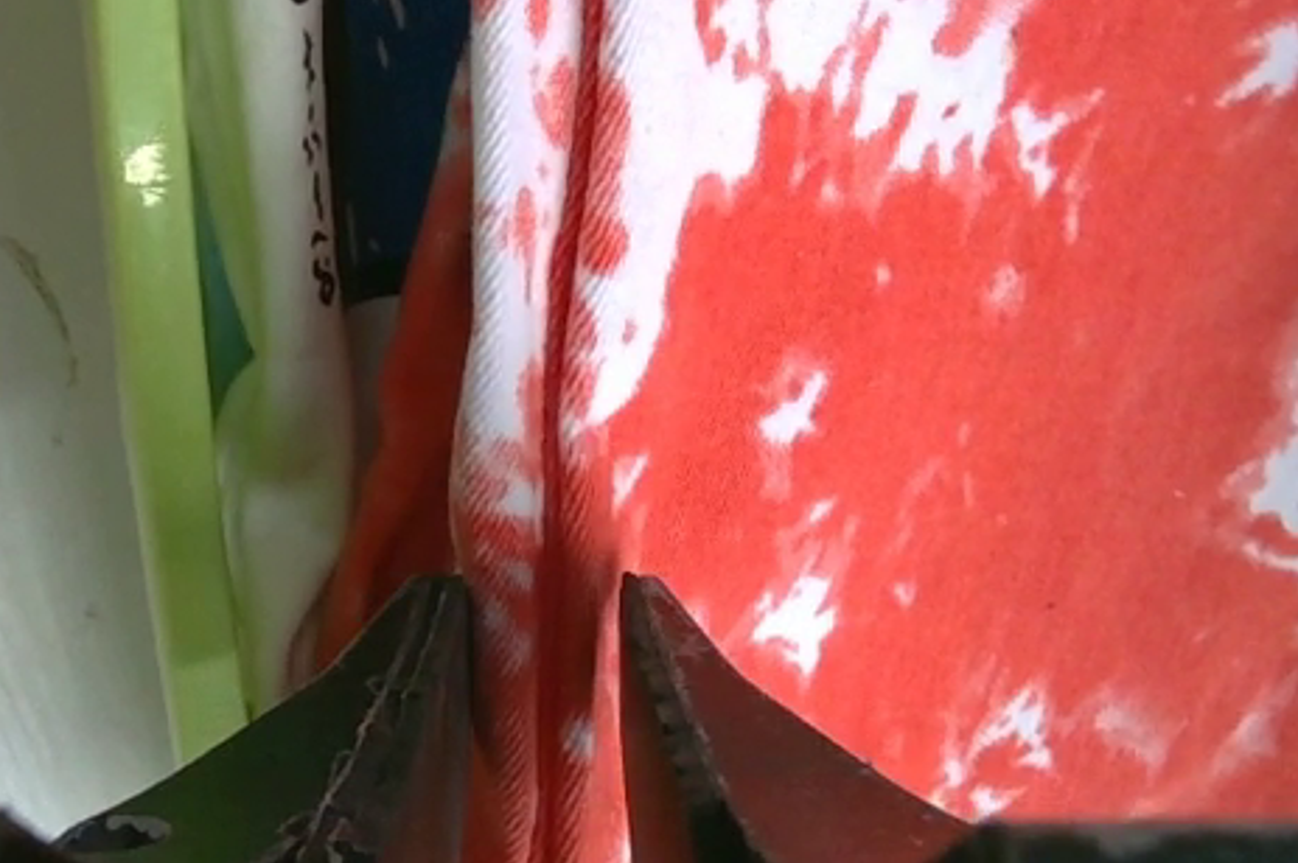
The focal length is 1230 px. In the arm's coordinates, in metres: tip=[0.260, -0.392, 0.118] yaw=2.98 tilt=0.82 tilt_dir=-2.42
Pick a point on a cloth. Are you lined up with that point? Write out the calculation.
Cloth: pixel (974, 304)
Spot straight below the gripper: (547, 619)
Gap right in the image ≈ 0.078 m
Gap up in the image ≈ 0.032 m
Image right, in the arm's axes = (cos(yaw), sin(yaw)) = (cos(2.98), sin(2.98)) = (-0.987, 0.161)
Image up, in the arm's axes = (-sin(yaw), cos(yaw)) = (-0.161, -0.987)
Move = gap right × image right + gap up × image up = 0.078 × (-0.987, 0.161) + 0.032 × (-0.161, -0.987) = (-0.082, -0.019) m
New position = tip + move = (0.260, -0.392) + (-0.082, -0.019) = (0.178, -0.411) m
Length of the move = √((-0.082)² + (-0.019)²) = 0.084 m
Lined up (within 0.02 m)? 0.084 ≥ 0.02, so no
